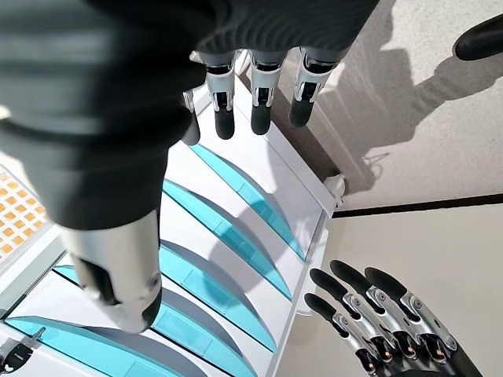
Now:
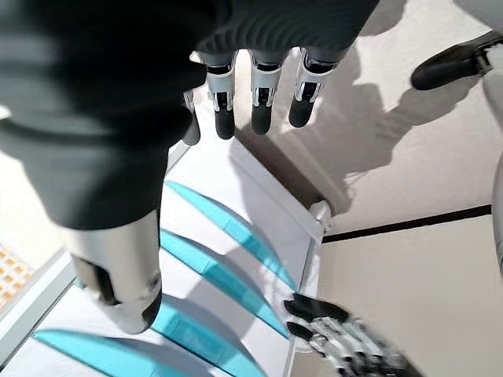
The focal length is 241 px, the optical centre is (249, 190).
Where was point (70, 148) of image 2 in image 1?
on the gripper
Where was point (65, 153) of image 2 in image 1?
on the gripper
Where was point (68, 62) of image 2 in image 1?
on the gripper
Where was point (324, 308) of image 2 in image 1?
moved
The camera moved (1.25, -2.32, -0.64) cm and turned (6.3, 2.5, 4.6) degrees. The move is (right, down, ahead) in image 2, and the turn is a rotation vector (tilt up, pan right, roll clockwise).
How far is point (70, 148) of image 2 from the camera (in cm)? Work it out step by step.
Match in image 1: it moves with the camera, so can't triangulate
Depth ≈ 4.6 cm
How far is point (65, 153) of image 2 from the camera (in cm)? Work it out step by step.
Match in image 1: it moves with the camera, so can't triangulate
Depth ≈ 4.6 cm
